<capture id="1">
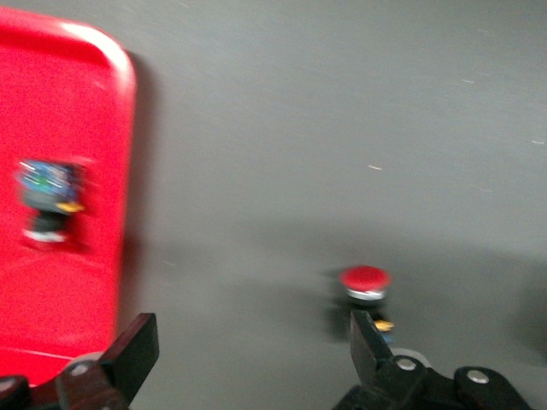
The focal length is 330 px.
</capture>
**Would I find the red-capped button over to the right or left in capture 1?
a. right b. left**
a.

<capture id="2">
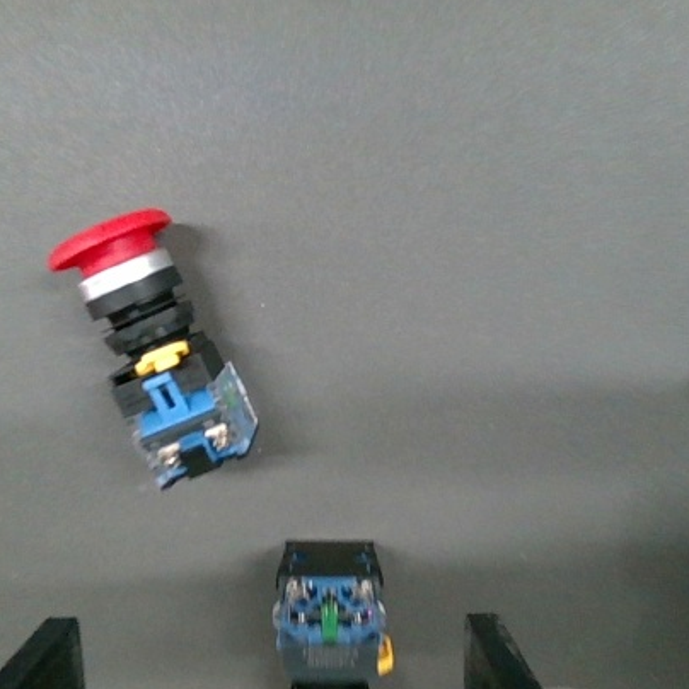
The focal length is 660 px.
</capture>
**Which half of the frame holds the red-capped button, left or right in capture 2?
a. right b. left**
b.

